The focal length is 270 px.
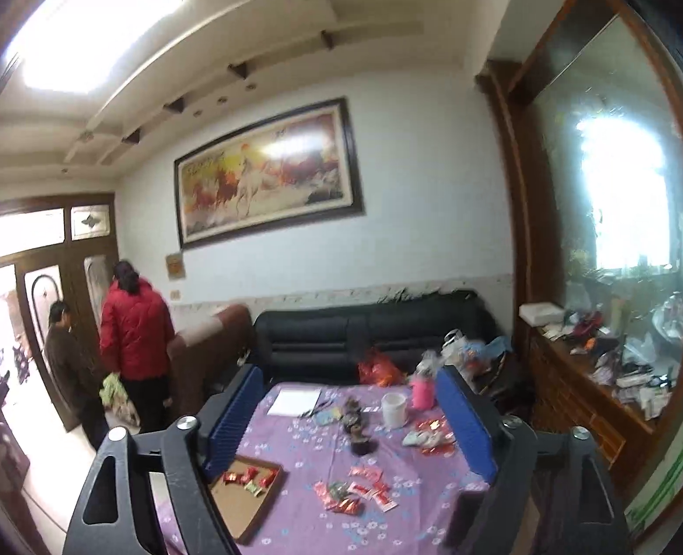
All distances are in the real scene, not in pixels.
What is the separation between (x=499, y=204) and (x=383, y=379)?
59.43 inches

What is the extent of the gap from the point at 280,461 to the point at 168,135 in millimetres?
3063

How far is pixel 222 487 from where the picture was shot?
55.8cm

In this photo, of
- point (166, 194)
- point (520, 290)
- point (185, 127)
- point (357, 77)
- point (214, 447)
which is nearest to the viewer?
point (214, 447)

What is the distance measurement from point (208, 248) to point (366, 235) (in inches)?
59.21

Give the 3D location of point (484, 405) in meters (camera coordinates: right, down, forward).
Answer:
(0.057, 0.050, 0.087)

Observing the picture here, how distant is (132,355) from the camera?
1.152 metres

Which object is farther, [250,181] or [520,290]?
[250,181]

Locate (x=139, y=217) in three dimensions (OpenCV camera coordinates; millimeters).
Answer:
(-2457, -775, 2554)

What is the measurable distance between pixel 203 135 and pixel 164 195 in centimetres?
79.7

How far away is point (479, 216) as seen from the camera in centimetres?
177.4

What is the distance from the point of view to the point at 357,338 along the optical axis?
1840mm

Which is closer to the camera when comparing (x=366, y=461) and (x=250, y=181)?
(x=366, y=461)

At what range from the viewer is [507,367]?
1303 mm

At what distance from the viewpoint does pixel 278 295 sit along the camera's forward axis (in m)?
2.260

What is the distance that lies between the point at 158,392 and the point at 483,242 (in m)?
2.495

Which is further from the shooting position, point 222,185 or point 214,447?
point 222,185

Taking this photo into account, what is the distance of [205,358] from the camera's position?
1689mm

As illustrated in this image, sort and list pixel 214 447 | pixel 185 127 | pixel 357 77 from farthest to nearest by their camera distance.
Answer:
1. pixel 185 127
2. pixel 357 77
3. pixel 214 447

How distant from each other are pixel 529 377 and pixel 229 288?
2472 mm

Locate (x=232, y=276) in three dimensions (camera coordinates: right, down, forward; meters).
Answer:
(-1.004, -0.019, 2.345)

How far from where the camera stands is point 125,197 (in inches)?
101.55

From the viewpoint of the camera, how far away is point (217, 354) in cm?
180.6
